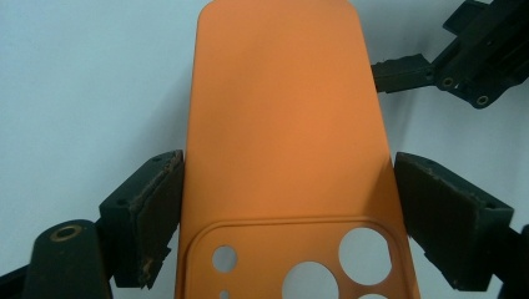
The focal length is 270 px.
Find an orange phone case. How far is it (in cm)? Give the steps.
Position in the image: (288, 183)
Edge pixels: (187, 149), (388, 149)
Span in pixels = 388 - 187 = 201 px
True span: about 6.5 cm
Distance = focal length * true span / span in pixels = 270 * 6.5 / 201 = 8.7 cm
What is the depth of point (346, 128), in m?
0.09
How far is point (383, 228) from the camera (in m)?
0.08
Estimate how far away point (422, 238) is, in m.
0.08
